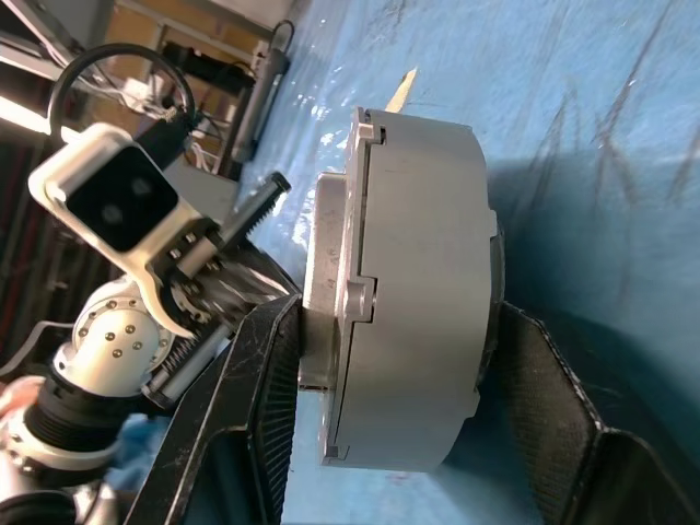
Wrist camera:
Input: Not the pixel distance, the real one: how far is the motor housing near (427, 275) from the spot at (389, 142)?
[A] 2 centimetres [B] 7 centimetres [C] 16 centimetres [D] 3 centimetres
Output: D
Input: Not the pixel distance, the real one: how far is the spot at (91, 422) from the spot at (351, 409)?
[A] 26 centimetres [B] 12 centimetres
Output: A
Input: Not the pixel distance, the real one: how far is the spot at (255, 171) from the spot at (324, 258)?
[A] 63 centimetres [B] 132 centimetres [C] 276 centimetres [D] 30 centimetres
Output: A
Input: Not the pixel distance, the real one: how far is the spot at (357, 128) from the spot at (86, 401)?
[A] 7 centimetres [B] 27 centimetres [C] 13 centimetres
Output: B
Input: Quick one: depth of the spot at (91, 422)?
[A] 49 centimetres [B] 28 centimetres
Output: B
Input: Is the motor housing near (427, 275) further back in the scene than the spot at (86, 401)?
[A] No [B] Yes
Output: A
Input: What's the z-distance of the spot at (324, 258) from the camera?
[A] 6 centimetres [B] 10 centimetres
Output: B
